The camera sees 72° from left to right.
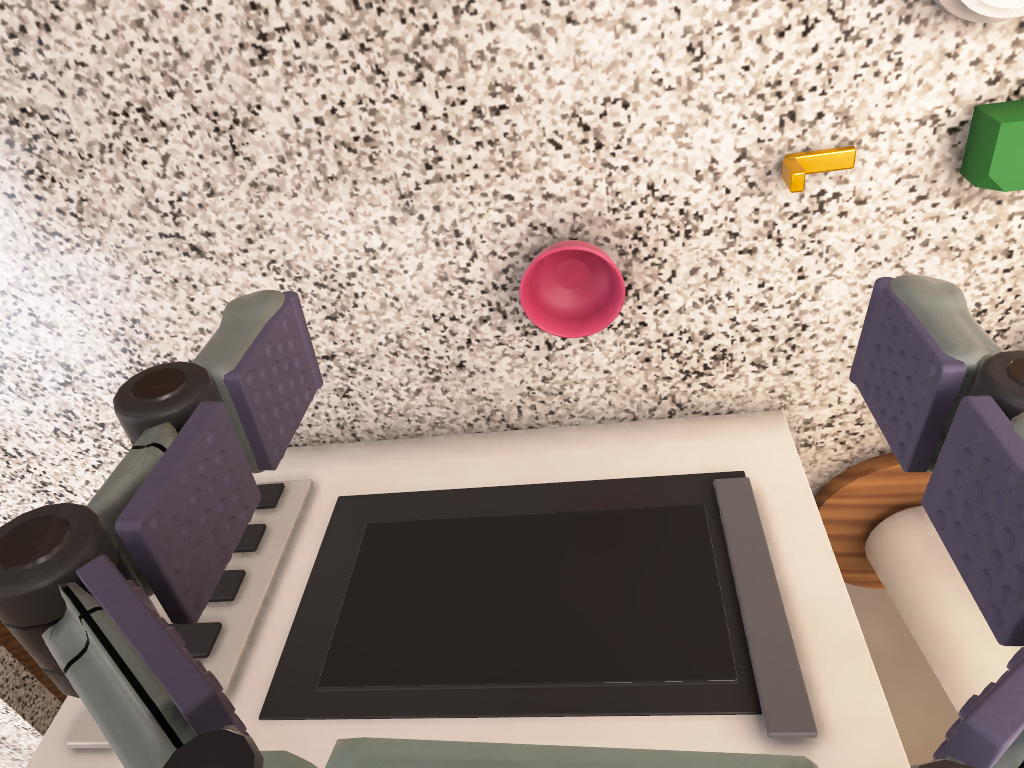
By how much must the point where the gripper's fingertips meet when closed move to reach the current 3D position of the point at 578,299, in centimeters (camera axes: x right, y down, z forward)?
(4.5, -6.3, 47.3)

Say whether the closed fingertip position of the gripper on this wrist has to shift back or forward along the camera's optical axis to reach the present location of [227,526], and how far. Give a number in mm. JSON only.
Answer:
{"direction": "back", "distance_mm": 28}

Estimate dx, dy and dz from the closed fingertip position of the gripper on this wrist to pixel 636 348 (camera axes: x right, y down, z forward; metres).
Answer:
(0.102, -0.022, 0.513)

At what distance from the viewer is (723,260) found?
592mm

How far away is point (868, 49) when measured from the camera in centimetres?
48.8

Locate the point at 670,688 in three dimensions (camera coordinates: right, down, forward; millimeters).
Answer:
(107, 206, 480)

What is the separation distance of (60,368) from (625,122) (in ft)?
1.97

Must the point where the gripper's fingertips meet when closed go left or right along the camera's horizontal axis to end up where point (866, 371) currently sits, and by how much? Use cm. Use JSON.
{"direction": "right", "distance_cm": 5.2}

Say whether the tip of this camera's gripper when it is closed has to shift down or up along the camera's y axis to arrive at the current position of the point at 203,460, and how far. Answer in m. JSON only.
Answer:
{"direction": "down", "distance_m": 0.022}

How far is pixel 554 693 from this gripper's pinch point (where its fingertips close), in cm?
41.7

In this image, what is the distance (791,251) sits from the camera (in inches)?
22.95

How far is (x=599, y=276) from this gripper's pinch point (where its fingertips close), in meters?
0.47

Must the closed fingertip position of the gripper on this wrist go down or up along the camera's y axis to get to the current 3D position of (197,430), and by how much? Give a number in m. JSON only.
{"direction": "down", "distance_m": 0.017}

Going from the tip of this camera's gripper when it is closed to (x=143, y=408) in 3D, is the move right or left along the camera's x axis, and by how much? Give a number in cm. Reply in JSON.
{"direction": "left", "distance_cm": 6.9}

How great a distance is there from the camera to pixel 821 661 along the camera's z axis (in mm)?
480

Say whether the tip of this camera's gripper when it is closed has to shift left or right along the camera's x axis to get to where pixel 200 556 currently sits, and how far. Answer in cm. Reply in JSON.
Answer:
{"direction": "left", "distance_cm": 5.8}

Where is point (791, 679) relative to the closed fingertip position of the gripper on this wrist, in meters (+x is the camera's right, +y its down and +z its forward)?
(0.169, 0.202, 0.320)

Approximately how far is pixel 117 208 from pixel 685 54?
1.564 ft

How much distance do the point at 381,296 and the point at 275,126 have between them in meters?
0.16

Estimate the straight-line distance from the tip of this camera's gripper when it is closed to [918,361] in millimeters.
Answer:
59
